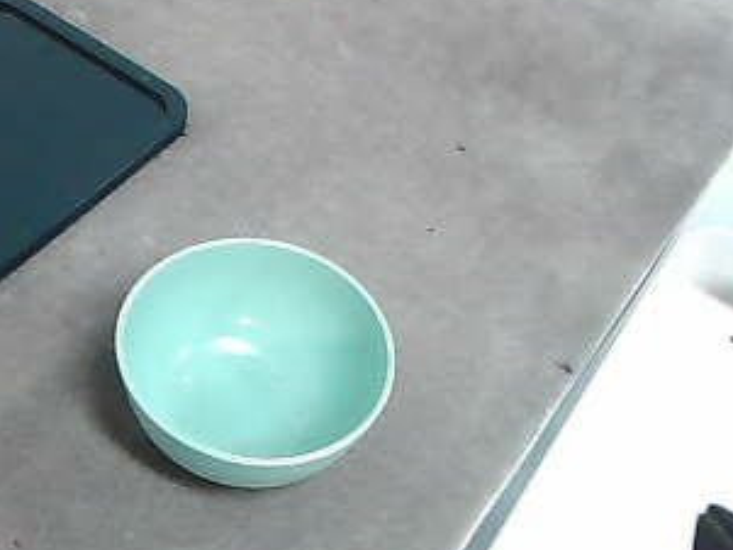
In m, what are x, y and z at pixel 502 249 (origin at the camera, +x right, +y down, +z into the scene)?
(0.074, -0.014, 0.612)

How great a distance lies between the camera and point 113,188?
1.908 feet

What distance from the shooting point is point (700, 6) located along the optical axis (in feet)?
2.66

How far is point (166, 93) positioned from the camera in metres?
0.63

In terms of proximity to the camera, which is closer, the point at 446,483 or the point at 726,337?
the point at 446,483

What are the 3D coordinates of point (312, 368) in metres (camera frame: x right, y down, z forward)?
(-0.025, 0.043, 0.509)

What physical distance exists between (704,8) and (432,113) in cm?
25.9

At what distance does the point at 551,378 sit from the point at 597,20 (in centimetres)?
31.9

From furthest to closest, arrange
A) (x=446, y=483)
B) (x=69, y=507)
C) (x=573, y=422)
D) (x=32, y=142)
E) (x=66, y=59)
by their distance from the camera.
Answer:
1. (x=66, y=59)
2. (x=32, y=142)
3. (x=573, y=422)
4. (x=446, y=483)
5. (x=69, y=507)

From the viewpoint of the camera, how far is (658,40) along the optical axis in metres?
0.77

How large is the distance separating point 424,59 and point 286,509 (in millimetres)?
338

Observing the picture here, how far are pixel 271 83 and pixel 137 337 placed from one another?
0.24 meters

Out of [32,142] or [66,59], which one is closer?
[32,142]

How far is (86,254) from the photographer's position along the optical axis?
549 mm

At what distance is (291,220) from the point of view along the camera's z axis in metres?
0.59

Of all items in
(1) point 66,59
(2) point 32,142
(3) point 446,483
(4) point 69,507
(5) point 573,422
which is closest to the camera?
(4) point 69,507

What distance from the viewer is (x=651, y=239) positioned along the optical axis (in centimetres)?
64.1

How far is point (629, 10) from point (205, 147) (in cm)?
34.2

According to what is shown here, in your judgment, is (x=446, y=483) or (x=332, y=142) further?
(x=332, y=142)

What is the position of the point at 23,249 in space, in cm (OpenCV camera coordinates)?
(-17.0, -1.3, 53.9)

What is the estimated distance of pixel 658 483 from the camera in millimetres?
529

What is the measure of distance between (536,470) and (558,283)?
0.392ft

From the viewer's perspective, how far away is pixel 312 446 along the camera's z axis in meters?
0.48
